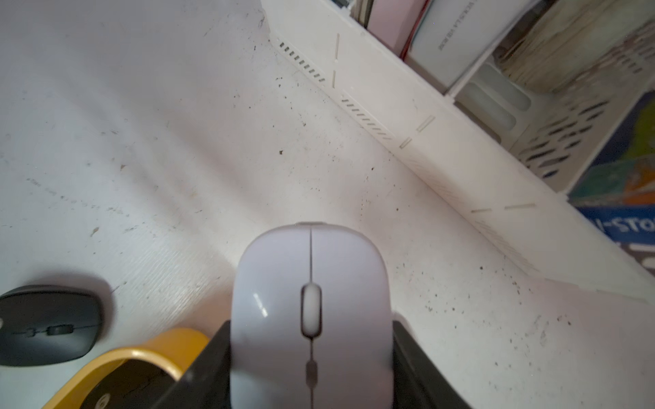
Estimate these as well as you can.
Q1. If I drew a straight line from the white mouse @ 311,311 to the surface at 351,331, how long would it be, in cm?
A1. 1.5 cm

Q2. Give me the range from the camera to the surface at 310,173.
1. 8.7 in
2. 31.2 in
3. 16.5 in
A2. 1

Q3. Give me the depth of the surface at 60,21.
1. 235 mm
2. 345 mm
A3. 1

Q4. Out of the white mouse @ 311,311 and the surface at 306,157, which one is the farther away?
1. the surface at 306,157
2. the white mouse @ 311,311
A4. 1

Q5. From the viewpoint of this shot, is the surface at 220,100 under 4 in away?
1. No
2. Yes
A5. 1

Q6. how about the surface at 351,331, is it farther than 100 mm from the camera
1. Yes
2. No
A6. 2

